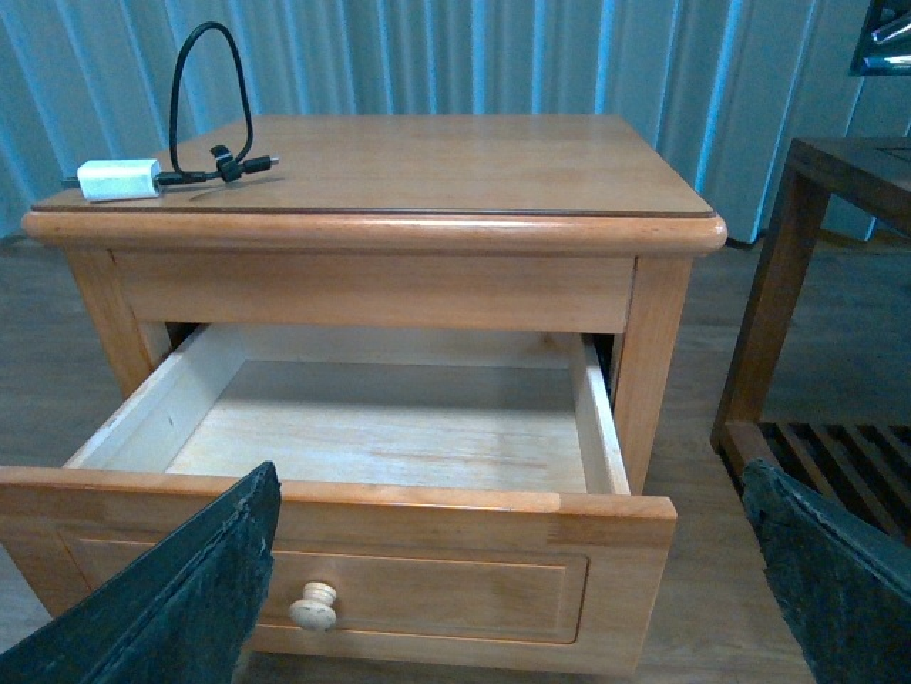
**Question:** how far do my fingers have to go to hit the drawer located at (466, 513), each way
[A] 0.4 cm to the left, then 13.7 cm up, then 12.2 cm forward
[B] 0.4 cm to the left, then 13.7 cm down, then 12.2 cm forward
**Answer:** [B]

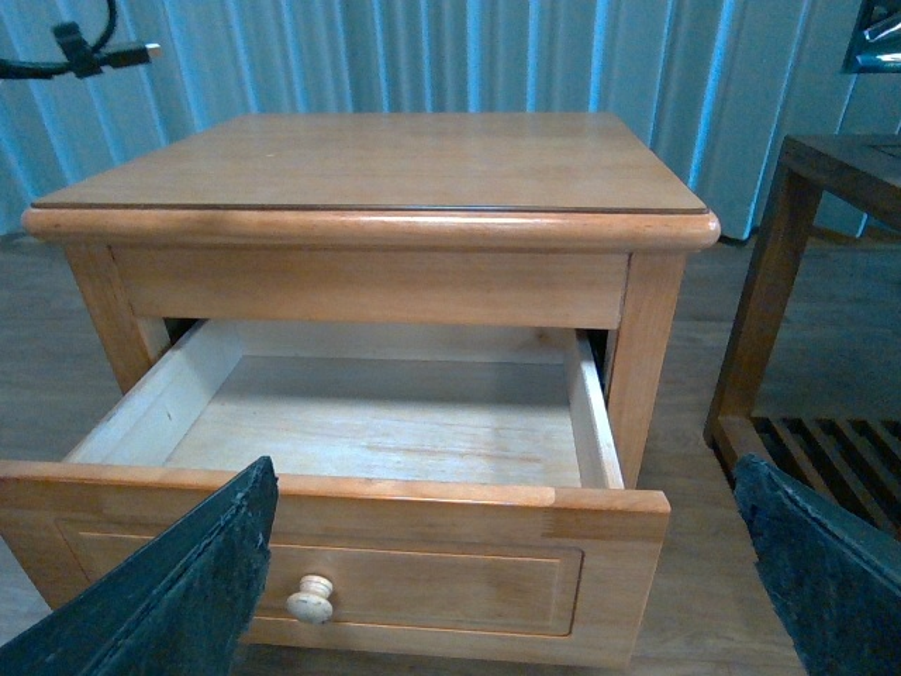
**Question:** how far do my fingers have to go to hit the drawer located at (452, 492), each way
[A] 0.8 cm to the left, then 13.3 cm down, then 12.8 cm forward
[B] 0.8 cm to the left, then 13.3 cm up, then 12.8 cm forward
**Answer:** [A]

